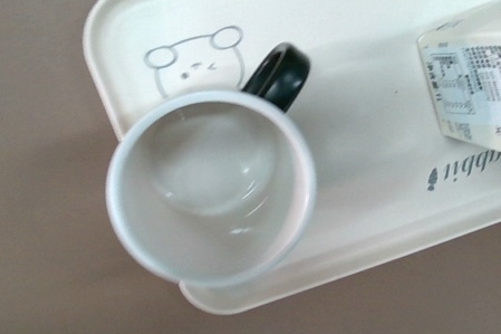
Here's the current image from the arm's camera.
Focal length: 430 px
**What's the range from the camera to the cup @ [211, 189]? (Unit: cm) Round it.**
29 cm.

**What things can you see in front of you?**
I can see a white mug with a dark handle, a pale tray with a cartoon face on it, and part of a carton with printed text.

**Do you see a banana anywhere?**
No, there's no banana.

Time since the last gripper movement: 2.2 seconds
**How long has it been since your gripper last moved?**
My gripper last moved 2.2 seconds ago.

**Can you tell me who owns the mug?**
I can't tell from the photo.

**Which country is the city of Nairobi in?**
Nairobi is in Kenya.

